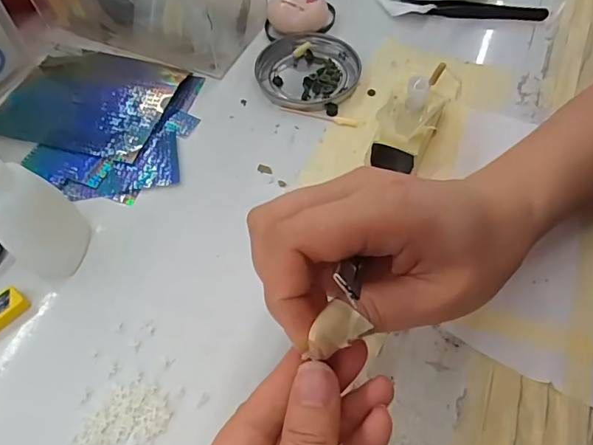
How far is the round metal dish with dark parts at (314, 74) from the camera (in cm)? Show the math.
Edges: (254, 73), (361, 73)
Real size ≈ 8.3 cm
Apparent size = 361 − 254 = 107 px
Focal length ≈ 450 px
Depth = focal length × real size ÷ apparent size = 450 × 8.3 ÷ 107 = 34.9 cm
